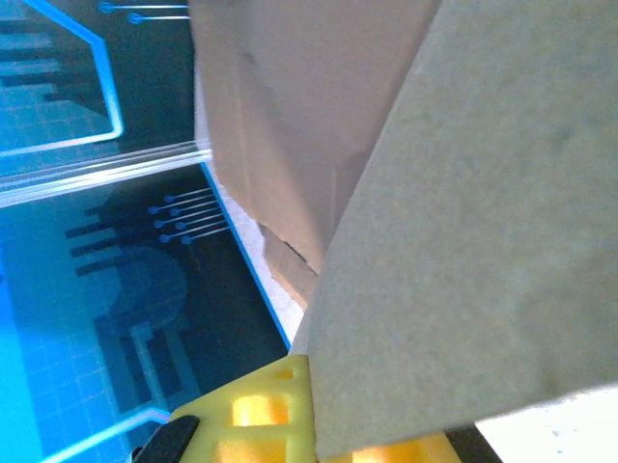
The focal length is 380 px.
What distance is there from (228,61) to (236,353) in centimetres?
49.9

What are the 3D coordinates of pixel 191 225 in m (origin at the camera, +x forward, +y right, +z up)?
(0.812, -0.255, 0.022)

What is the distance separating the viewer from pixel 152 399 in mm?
634

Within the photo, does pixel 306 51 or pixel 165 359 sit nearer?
pixel 306 51

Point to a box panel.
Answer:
[483,241]

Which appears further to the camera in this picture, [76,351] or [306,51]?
[76,351]

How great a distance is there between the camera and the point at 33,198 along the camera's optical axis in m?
0.747

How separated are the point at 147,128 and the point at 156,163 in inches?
3.26

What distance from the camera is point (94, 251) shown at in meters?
0.732

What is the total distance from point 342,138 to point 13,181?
716 mm

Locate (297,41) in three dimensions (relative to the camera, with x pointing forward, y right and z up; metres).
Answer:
(0.354, -0.012, 0.182)

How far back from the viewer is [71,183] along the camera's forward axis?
2.532 feet

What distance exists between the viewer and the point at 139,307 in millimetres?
702

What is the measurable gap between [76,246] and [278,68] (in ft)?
1.874

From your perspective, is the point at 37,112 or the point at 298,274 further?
the point at 37,112

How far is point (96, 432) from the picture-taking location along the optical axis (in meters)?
0.593

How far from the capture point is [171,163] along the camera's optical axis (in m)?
0.857

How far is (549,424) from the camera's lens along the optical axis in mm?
240
